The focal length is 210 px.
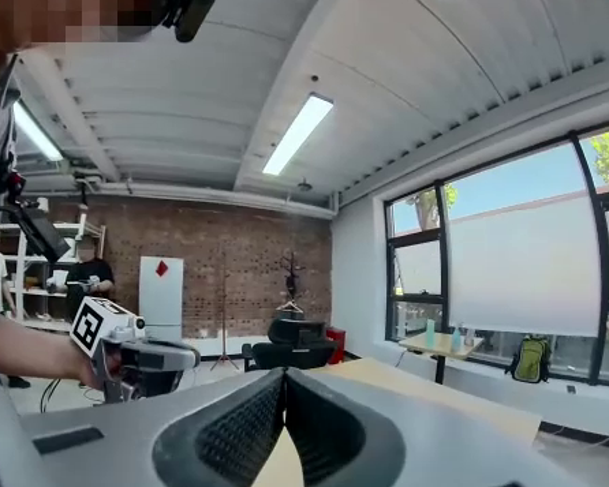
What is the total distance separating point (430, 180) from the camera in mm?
2626

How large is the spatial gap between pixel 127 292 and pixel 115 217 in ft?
3.989

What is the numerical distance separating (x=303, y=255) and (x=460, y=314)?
106.19 inches

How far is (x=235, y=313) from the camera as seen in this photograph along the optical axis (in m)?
3.133

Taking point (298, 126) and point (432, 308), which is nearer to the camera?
point (298, 126)

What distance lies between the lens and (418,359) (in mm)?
2181

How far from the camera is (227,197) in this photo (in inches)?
116.44

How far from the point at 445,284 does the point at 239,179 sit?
10.284ft

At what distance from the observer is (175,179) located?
3.152 metres

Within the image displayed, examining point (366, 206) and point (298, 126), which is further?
point (366, 206)

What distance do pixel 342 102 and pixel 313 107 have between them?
0.577m

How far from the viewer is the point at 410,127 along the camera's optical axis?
6.954 feet

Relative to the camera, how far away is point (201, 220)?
124.00 inches

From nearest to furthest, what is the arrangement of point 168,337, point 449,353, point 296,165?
point 449,353 → point 168,337 → point 296,165

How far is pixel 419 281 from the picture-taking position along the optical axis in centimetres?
273.8

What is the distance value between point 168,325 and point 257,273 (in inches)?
64.79

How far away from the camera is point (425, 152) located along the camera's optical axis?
2.372m

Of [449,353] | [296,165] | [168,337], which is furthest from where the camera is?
[296,165]

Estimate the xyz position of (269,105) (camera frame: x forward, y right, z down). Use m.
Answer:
(1.652, -0.282, -1.217)

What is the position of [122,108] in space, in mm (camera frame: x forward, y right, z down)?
(1517, -1833, -1492)

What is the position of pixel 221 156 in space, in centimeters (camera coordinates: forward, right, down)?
(256.9, -107.8, -119.4)

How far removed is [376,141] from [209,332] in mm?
3618

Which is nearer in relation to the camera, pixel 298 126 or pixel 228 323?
pixel 298 126
